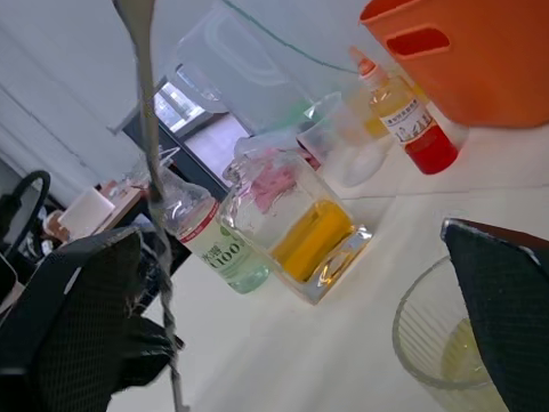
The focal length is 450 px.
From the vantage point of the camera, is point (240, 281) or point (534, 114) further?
point (240, 281)

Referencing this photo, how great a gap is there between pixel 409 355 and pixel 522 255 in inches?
4.82

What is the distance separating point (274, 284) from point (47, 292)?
440 mm

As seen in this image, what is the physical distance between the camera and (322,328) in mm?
386

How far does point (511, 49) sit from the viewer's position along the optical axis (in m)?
0.348

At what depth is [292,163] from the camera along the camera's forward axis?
0.412 meters

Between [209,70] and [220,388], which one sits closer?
[220,388]

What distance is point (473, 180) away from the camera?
0.400 metres

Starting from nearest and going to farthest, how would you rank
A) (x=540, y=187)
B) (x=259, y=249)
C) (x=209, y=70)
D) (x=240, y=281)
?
1. (x=540, y=187)
2. (x=259, y=249)
3. (x=240, y=281)
4. (x=209, y=70)

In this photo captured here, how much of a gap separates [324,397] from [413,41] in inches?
12.27

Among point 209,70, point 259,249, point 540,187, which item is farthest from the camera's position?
point 209,70

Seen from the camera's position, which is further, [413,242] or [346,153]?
[346,153]

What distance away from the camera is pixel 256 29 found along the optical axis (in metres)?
0.570

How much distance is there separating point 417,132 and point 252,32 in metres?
0.271

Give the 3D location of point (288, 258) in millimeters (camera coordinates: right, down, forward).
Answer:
(11, 48, 413)

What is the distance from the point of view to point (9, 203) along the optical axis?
22.6cm

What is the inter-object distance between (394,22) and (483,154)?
0.144m

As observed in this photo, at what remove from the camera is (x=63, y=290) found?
0.208 ft

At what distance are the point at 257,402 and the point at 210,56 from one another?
488 millimetres

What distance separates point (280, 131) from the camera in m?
0.693

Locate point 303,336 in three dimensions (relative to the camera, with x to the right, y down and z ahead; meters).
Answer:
(0.024, 0.114, 0.396)

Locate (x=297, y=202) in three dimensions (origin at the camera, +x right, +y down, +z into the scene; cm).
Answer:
(2.0, -0.3, 41.2)

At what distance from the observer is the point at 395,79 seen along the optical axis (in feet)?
1.387
